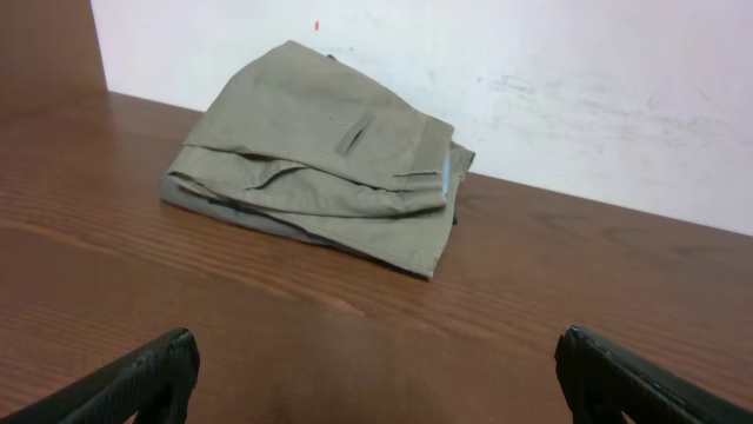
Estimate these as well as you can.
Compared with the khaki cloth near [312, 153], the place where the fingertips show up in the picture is lower.
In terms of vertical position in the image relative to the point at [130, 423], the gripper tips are further up.
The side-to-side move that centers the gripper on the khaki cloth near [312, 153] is 6.6 cm left.
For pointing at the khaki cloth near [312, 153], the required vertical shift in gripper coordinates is down.
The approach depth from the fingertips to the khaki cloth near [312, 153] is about 29.2 cm.
